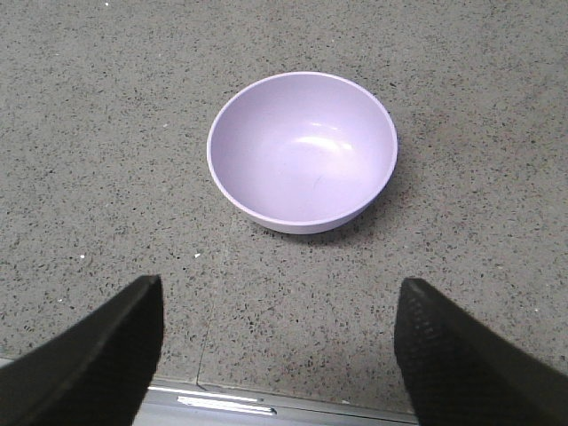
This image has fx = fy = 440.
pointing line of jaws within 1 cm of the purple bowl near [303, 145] no
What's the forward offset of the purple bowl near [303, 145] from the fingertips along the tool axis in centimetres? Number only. 25.1
